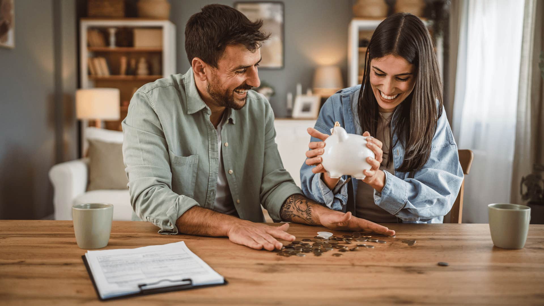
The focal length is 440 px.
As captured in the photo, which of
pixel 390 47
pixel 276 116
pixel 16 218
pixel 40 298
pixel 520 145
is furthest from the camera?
pixel 276 116

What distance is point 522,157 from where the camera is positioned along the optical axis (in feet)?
10.00

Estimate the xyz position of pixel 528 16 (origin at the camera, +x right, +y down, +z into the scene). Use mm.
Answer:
(1703, -907, 2947)

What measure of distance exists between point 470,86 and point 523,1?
3.36ft

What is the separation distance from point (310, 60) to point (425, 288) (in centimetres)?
510

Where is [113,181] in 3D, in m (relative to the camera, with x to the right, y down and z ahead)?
(-1.21, 0.21, 3.38)

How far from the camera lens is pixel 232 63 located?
149cm

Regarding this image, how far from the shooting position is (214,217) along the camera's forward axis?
3.91 ft

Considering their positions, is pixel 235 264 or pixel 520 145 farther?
pixel 520 145

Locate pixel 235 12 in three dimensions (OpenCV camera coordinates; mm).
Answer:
(-123, -467, 1480)

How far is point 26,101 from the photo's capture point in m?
3.91

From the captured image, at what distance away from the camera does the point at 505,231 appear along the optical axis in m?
1.04

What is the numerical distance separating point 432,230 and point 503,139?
253 centimetres

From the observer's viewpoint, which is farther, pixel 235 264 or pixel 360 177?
pixel 360 177

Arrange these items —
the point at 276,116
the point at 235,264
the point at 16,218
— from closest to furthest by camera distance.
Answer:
1. the point at 235,264
2. the point at 16,218
3. the point at 276,116

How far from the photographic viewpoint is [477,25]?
13.0 feet

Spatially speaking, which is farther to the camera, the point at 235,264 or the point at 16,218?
the point at 16,218

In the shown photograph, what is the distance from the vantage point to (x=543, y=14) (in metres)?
2.78

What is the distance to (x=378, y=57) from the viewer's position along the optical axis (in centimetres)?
135

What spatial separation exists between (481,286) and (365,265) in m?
0.22

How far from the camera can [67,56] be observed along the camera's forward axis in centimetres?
470

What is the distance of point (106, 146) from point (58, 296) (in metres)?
2.85

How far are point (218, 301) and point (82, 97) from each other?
4177 millimetres
